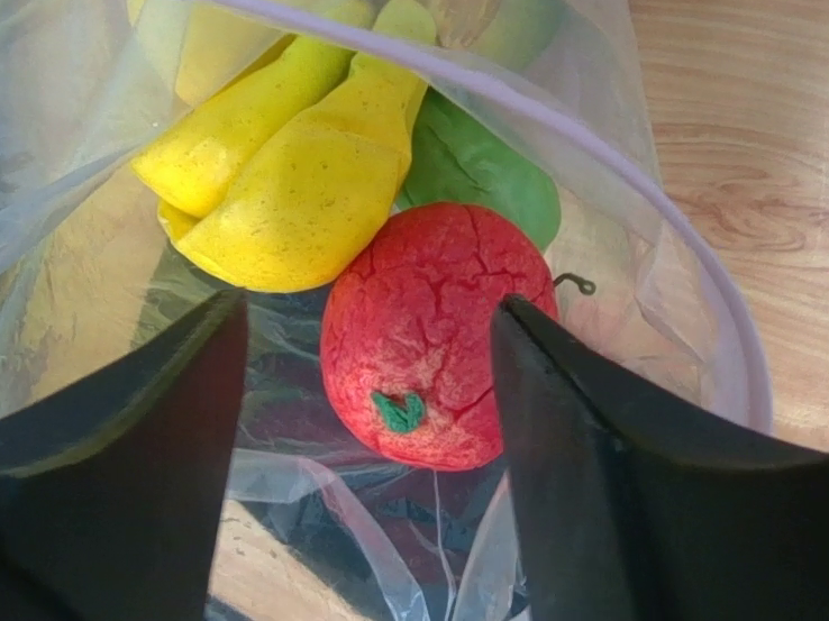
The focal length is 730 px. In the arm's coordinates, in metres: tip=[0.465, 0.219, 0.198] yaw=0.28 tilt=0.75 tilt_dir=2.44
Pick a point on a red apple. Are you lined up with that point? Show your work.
Red apple: at (426, 330)
Spot straight below the gripper: (467, 225)
Error right in the picture ≈ -0.003 m
Error up in the picture ≈ -0.024 m
Picture right, in the arm's axes = (cos(yaw), sin(yaw)) = (cos(0.28), sin(0.28)) = (0.961, 0.276)
Picture up, in the arm's axes = (-sin(yaw), cos(yaw)) = (-0.276, 0.961)
Move = error right * picture right + error up * picture up = -0.003 * (0.961, 0.276) + (-0.024) * (-0.276, 0.961) = (0.004, -0.024) m
New position = tip + move = (0.465, 0.219) + (0.004, -0.024) = (0.469, 0.195) m
Distance to move = sqrt(0.004^2 + (-0.024)^2) = 0.024 m
Lined up (within 0.02 m)? 0.024 >= 0.02, so no
